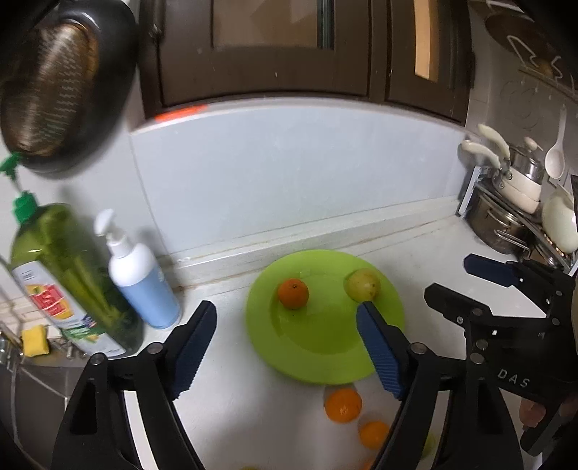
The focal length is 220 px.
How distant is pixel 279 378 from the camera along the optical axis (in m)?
0.23

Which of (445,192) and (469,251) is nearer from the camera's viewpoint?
(469,251)

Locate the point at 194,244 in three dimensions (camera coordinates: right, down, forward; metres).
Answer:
(-0.137, -0.001, 0.313)

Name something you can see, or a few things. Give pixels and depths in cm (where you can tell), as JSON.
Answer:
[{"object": "white-and-blue pump bottle", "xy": [140, 282], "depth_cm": 20.3}, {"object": "dish rack", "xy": [467, 191], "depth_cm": 44.2}, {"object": "green dish-soap bottle", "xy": [68, 278]}, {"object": "dark pan", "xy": [54, 90]}, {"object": "lime-green plate", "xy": [318, 362], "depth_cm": 23.7}, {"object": "yellow-green lemon", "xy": [362, 285], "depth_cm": 28.2}]

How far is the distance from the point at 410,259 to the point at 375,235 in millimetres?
88

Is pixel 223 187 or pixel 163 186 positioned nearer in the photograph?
pixel 163 186

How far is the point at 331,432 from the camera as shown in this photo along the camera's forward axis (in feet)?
0.58

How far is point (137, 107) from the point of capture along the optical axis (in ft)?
0.64

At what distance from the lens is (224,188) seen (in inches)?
10.85

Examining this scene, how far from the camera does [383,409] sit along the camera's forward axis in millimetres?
190

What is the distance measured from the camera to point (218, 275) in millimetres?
345

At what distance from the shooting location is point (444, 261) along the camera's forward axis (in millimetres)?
374

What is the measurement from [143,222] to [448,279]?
20.51 inches

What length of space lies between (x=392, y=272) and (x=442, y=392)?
225 mm

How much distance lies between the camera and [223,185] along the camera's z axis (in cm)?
27.2

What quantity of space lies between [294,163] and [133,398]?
38.8 centimetres

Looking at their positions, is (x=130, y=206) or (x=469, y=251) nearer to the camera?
(x=130, y=206)

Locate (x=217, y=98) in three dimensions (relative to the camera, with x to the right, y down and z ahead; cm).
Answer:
(-9.5, -20.2, 24.9)
